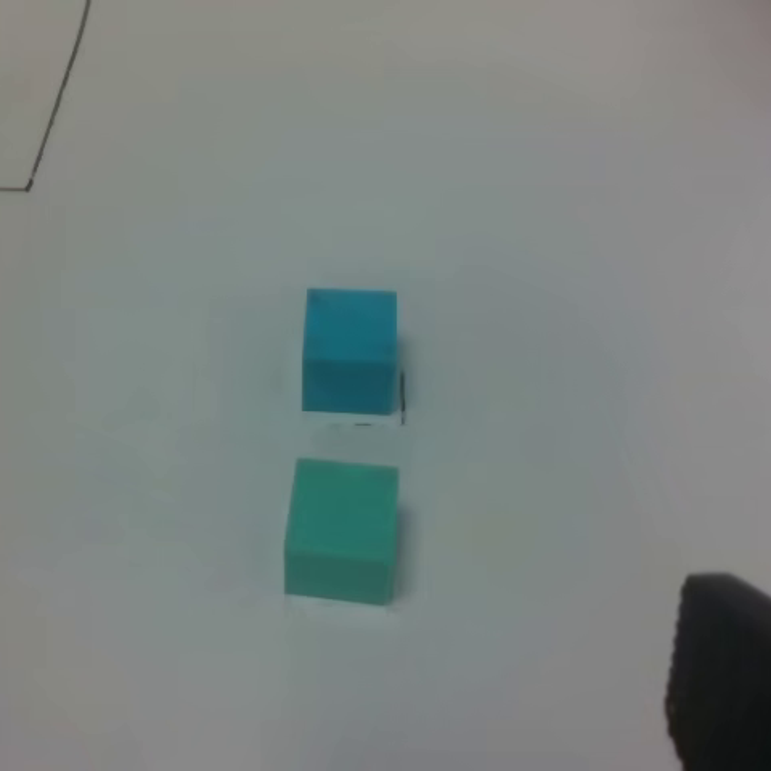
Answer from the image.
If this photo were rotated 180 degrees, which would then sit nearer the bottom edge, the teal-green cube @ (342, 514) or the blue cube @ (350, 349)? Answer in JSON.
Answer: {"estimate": "the blue cube"}
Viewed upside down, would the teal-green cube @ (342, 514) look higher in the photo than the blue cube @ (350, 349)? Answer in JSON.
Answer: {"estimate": "yes"}
